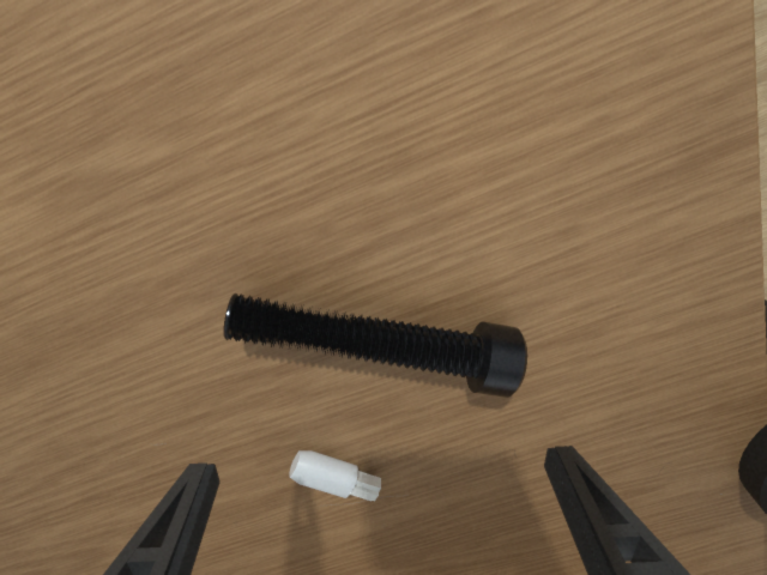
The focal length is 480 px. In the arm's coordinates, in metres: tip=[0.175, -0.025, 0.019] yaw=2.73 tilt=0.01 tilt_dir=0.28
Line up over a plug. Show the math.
Plug: at (333, 476)
Spot straight below the gripper: (377, 293)
Error right in the image ≈ -0.026 m
Error up in the image ≈ -0.100 m
Image right, in the arm's axes = (cos(yaw), sin(yaw)) = (cos(2.73), sin(2.73)) = (-0.916, 0.400)
Image up, in the arm's axes = (-sin(yaw), cos(yaw)) = (-0.400, -0.916)
Move = error right × image right + error up × image up = -0.026 × (-0.916, 0.400) + (-0.100) × (-0.400, -0.916) = (0.064, 0.081) m
Target = tip + move = (0.175, -0.025) + (0.064, 0.081) = (0.239, 0.056) m
Length of the move = √(0.064² + 0.081²) = 0.103 m
Lined up already (within 0.02 m)? 0.103 ≥ 0.02, so no
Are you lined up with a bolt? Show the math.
Bolt: at (388, 342)
Spot straight below the gripper: (377, 293)
Error right in the image ≈ 0.004 m
Error up in the image ≈ -0.010 m
Image right, in the arm's axes = (cos(yaw), sin(yaw)) = (cos(2.73), sin(2.73)) = (-0.916, 0.400)
Image up, in the arm's axes = (-sin(yaw), cos(yaw)) = (-0.400, -0.916)
Move = error right × image right + error up × image up = 0.004 × (-0.916, 0.400) + (-0.010) × (-0.400, -0.916) = (0.000, 0.011) m
Target = tip + move = (0.175, -0.025) + (0.000, 0.011) = (0.175, -0.014) m
Length of the move = √(0.000² + 0.011²) = 0.011 m
Lined up (within 0.02 m)? 0.011 < 0.02, so yes
